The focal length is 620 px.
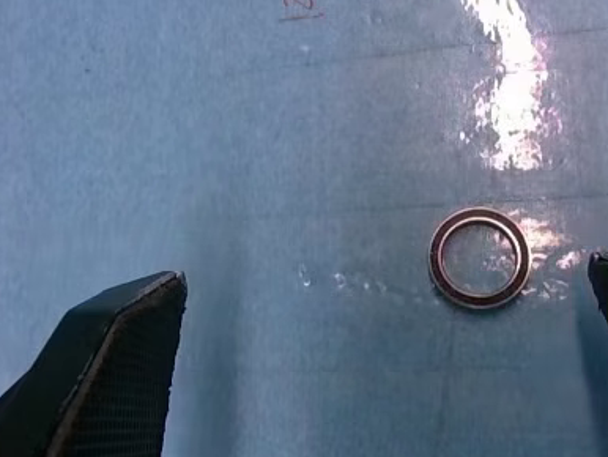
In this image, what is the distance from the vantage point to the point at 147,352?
0.089 metres

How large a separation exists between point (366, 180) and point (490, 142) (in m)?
0.027

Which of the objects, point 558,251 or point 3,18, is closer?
point 558,251

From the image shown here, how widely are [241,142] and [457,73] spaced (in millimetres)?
50

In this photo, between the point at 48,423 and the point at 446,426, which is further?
the point at 446,426

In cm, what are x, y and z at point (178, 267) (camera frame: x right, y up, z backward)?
(-2.8, -0.9, -14.1)

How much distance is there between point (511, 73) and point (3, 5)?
0.134 m

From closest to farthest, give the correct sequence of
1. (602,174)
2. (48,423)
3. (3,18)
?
(48,423) → (602,174) → (3,18)

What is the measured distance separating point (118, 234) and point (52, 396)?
0.081 meters

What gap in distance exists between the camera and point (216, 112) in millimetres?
143

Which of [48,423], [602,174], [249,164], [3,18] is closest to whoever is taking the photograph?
[48,423]

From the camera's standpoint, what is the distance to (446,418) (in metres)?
0.121

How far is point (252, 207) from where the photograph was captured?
13.8 centimetres

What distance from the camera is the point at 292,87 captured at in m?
0.138

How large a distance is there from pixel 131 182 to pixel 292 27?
52mm

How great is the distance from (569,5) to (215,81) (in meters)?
0.079

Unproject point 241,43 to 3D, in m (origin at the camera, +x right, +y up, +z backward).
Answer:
(-0.014, 0.043, -0.143)

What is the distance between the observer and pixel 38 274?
0.151 meters

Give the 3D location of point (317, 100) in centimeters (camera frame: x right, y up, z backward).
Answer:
(0.3, 2.8, -13.6)

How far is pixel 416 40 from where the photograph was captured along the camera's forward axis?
0.131 meters

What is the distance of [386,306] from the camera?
0.127 metres

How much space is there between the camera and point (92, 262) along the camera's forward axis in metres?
0.147
